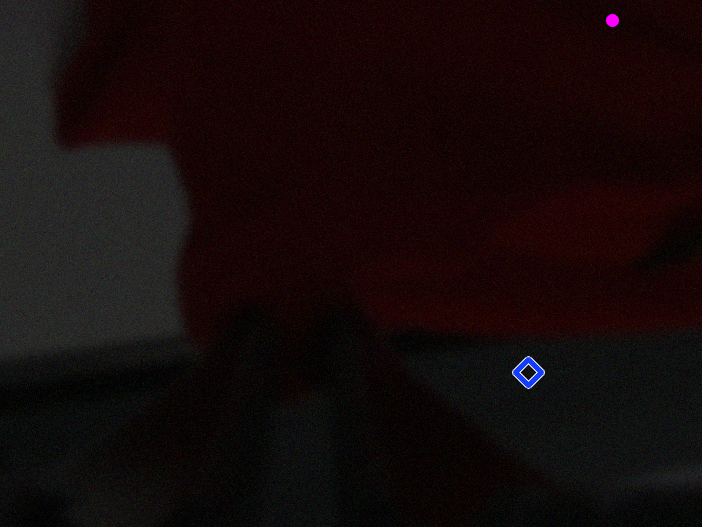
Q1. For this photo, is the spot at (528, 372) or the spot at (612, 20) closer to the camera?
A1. spot at (612, 20)

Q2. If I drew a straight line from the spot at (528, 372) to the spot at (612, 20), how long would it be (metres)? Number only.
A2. 0.209

